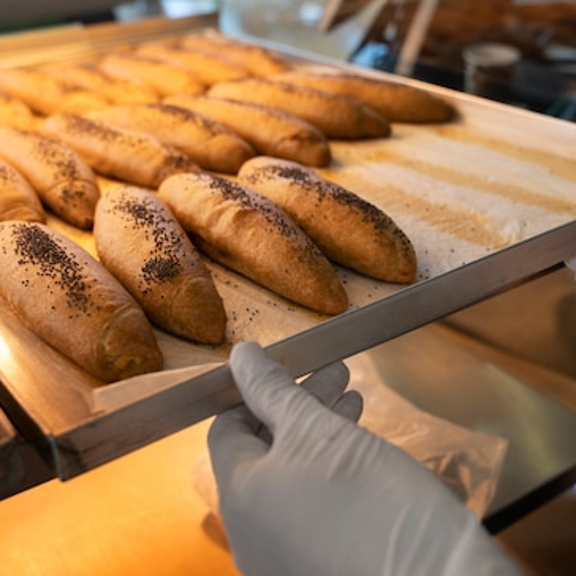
The range from the camera to the sesame seed topped bread at pixel (253,239) is 73.1 cm.
